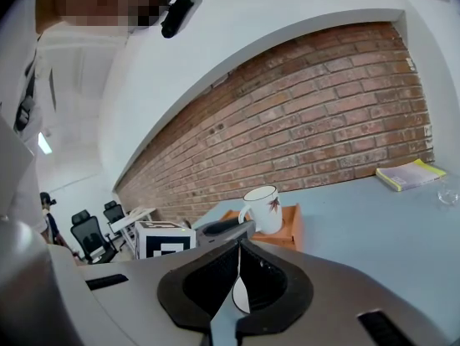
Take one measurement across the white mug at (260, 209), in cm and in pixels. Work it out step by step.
Real size ≈ 10.1 cm
Edges: (260, 187), (260, 231)
Size in the image = 231 − 187 = 44 px
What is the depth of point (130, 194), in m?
2.102
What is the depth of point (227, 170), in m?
0.750
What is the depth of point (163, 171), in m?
1.116
